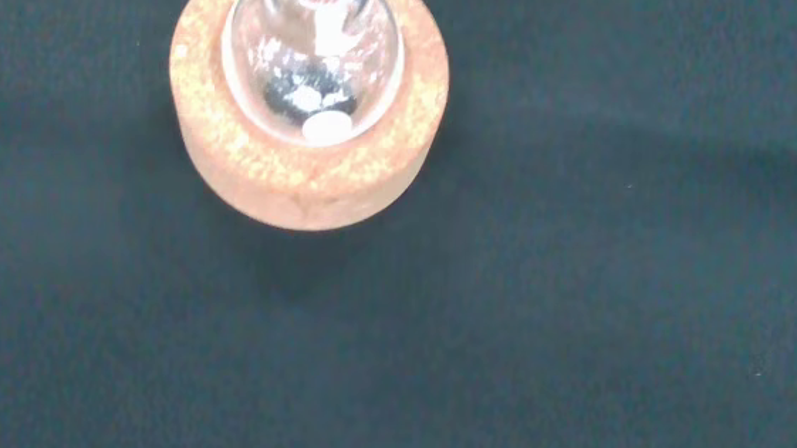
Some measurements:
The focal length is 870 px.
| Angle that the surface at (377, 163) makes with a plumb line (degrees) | 80 |
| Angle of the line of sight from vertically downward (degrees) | 22 |
